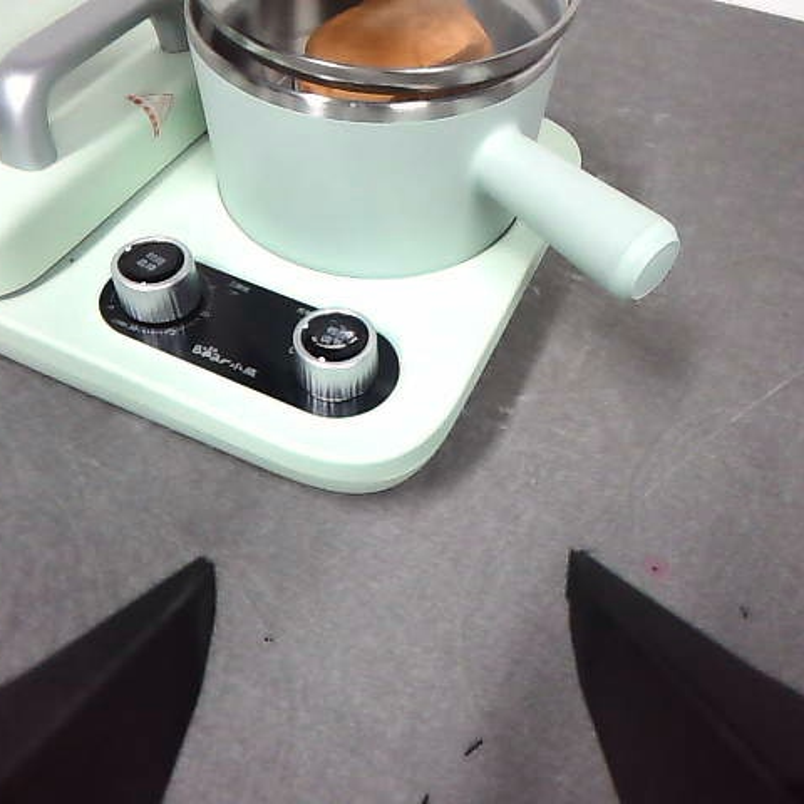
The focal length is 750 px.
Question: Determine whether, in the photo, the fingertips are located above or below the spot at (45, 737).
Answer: The fingertips appear above the spot at (45, 737) in the photo.

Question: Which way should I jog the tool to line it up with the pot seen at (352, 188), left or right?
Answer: Left.

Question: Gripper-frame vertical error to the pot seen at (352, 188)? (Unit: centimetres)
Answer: The up/down offset of the pot seen at (352, 188) from the tool axis, in the tool frame, is 4.2 cm up.

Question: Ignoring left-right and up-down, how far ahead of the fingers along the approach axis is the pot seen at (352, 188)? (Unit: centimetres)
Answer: 20.8 cm from the fingertips.

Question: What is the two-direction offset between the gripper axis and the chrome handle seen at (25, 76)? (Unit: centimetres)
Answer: Go 14.7 cm to the left and 8.3 cm up.

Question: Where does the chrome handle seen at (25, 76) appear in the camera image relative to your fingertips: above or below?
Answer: In the camera image, the chrome handle seen at (25, 76) is above the fingertips.

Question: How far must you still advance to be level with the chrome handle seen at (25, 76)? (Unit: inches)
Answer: 9.0 in forward.

